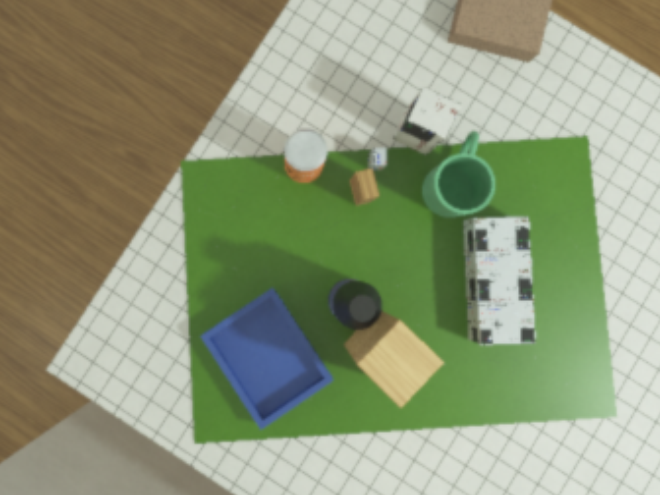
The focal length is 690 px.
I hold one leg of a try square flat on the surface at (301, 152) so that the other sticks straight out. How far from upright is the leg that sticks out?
1 degree.
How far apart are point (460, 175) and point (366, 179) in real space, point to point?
16.6 cm.
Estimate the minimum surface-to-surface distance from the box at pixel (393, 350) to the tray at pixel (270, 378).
3.8 cm.
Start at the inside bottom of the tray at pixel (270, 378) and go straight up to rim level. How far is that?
2.6 cm.
